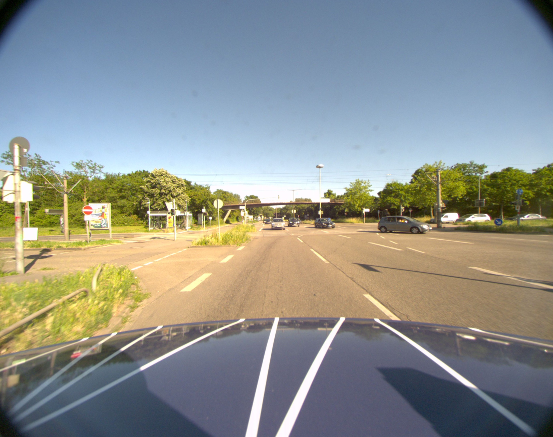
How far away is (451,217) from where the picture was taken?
107 feet

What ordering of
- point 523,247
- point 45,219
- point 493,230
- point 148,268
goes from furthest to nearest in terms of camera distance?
point 45,219, point 493,230, point 523,247, point 148,268

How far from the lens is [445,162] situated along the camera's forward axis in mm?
37557

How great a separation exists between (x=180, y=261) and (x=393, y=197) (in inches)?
2309

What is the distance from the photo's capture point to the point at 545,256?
7.30m

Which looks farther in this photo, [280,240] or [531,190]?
[531,190]

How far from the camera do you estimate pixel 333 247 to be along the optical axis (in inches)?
425

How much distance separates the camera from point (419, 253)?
847 cm

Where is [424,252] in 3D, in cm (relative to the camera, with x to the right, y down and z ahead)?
(642, 140, 847)

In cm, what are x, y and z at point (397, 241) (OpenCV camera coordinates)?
(769, 135, 1249)

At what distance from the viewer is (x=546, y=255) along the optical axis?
7443mm

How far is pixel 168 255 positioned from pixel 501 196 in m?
61.6

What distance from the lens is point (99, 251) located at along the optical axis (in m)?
11.6

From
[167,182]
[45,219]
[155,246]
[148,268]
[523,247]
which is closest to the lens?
[148,268]

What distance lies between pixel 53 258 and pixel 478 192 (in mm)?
64064

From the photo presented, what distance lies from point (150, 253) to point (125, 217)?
3175 cm

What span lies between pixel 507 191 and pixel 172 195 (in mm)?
69371

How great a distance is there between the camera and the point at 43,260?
9.03m

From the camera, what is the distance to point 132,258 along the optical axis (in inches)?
354

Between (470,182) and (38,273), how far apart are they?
72857 mm

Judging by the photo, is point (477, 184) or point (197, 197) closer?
point (197, 197)

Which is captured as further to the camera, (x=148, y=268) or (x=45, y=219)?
(x=45, y=219)

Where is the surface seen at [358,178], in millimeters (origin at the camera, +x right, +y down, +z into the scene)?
(19998, -10427, 48155)
